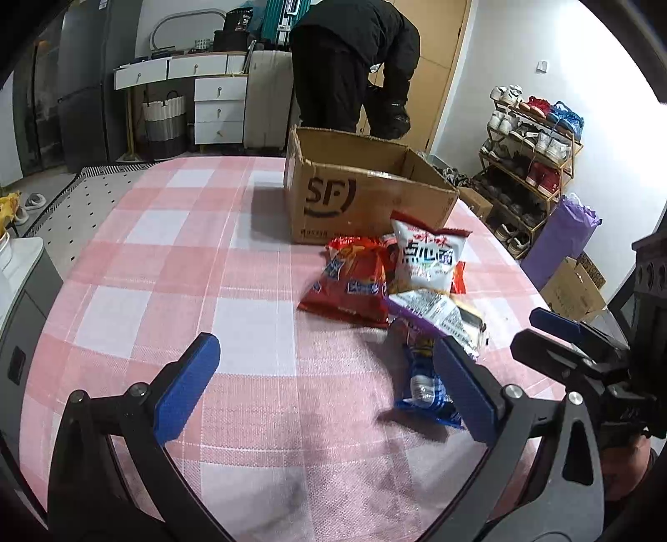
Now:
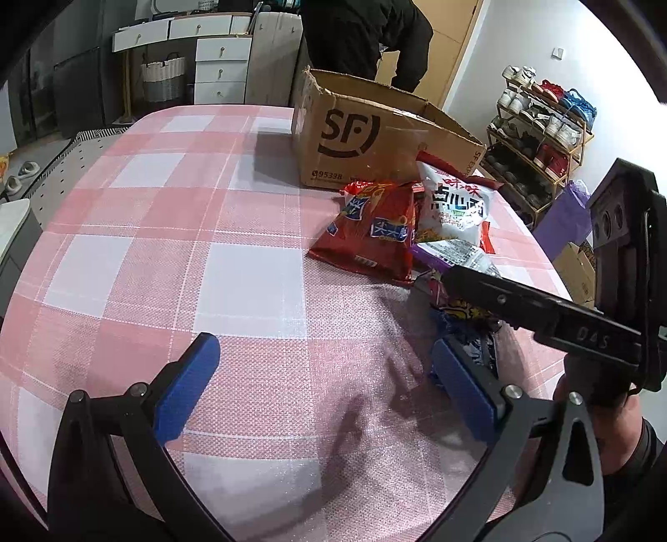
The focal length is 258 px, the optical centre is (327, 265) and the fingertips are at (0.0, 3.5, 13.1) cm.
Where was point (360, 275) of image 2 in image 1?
[342, 322]
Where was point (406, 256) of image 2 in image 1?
[381, 305]
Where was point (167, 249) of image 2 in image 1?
[181, 303]
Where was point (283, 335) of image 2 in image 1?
[277, 373]
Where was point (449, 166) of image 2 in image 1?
[419, 222]
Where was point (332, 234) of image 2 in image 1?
[316, 291]
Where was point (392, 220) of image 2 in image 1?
[364, 279]
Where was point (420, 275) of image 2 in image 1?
[396, 319]
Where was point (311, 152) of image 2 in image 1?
[298, 214]
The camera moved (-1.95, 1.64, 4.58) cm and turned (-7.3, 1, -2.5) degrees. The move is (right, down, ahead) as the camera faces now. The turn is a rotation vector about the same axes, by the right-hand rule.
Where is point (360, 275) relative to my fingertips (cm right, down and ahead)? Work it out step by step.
Match in image 1: (342, 322)
Lens distortion: small
With the camera's turn undone = (342, 322) rotated by (7.3, -1, 2.5) degrees = (335, 289)
Shift in x = 335 − 360 = -25 px
Pixels from centre = 335 − 327 = 8 px
Depth = (focal length × move right − pixels from centre × move ahead) ÷ shift = (258 × (-1.95) − 8 × 4.58) ÷ (-25) = (-503.1 − 36.64) ÷ (-25) = -539.74 ÷ (-25) = 21.6 cm
Right of the camera = (x − centre x) × depth ÷ focal length = (360 − 327) × 21.6 ÷ 258 = 2.8 cm
Down from the camera = (y − centre y) × depth ÷ focal length = (275 − 265) × 21.6 ÷ 258 = 0.8 cm
Offset = (right, down, depth) − fingertips = (2.8, 0.8, 21.6) − (0.0, 3.5, 13.1) = (2.8, -2.7, 8.5) cm
Between the fingers? no
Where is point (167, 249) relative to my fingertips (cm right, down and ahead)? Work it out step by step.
Match in image 1: (181, 303)
Lens distortion: too large to triangulate
Estimated depth ≈ 19.1 cm
Right of the camera ≈ -13.7 cm
Down from the camera ≈ -1.3 cm
Offset = (right, down, depth) − fingertips = (-13.7, -1.3, 19.1) − (0.0, 3.5, 13.1) = (-13.7, -4.8, 6.0) cm
Between the fingers? no
